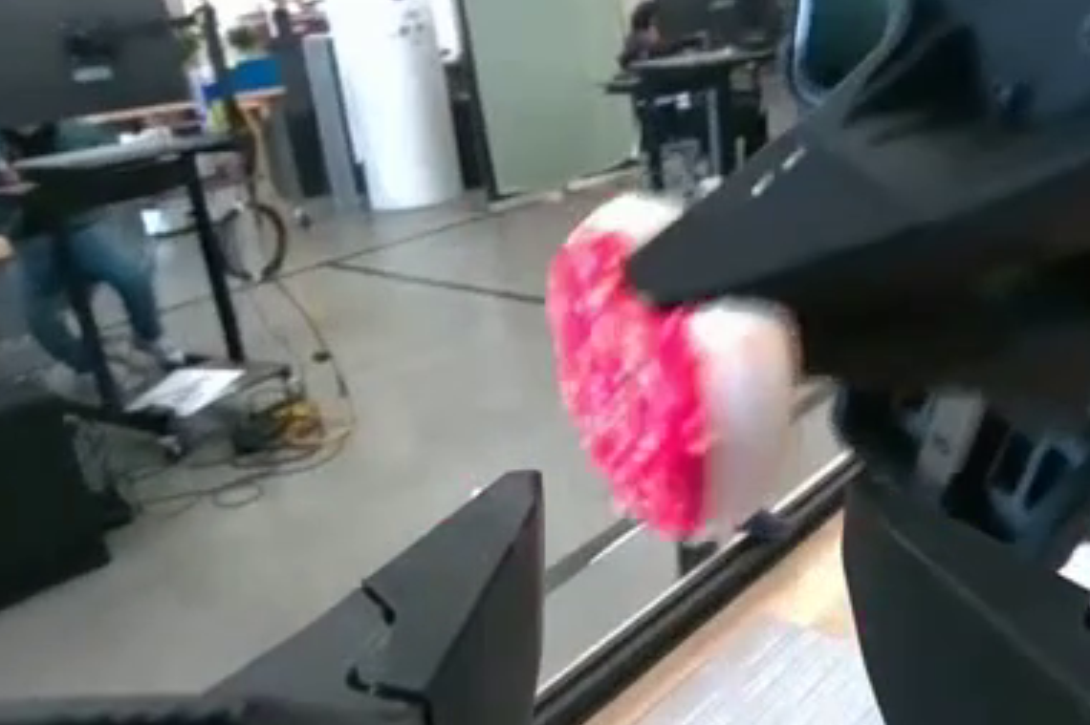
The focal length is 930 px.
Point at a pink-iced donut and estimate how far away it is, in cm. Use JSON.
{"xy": [675, 373], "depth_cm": 12.0}
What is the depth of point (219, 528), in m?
2.855
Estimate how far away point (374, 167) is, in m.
5.848
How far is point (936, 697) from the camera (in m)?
0.084
